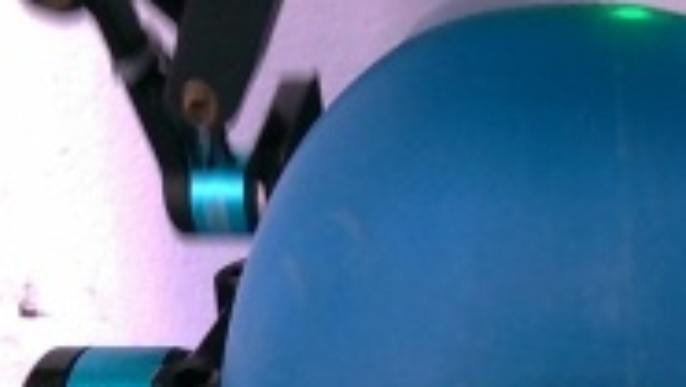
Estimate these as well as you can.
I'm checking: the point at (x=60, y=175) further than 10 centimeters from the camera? yes
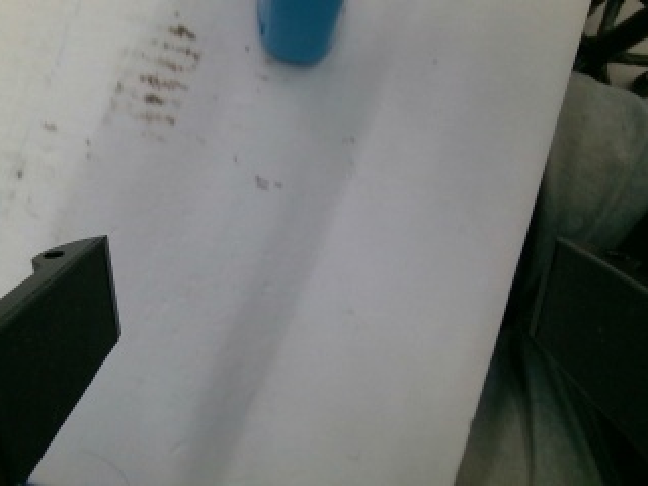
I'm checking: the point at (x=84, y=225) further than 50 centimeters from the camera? no
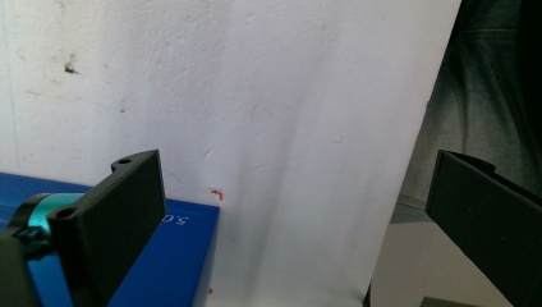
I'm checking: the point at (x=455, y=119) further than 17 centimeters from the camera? yes
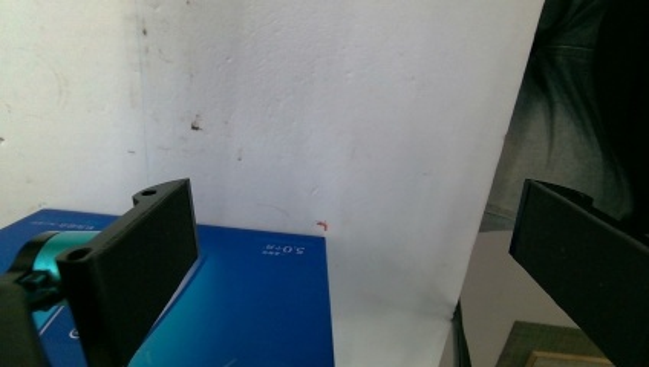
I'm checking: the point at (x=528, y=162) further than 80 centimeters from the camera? no
